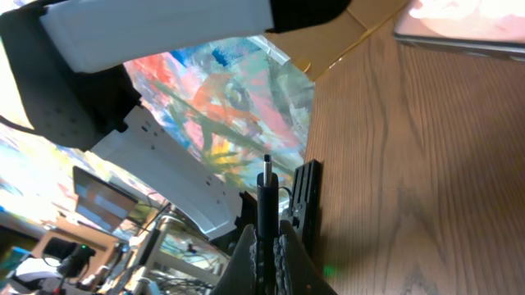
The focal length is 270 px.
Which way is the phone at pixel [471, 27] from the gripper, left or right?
Right, as far as I can tell.
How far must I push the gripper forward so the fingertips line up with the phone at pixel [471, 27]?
The phone at pixel [471, 27]: 0.6 inches.
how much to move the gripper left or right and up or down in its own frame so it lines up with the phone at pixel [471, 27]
The gripper should go 2.5 inches to the right and 2.8 inches up.
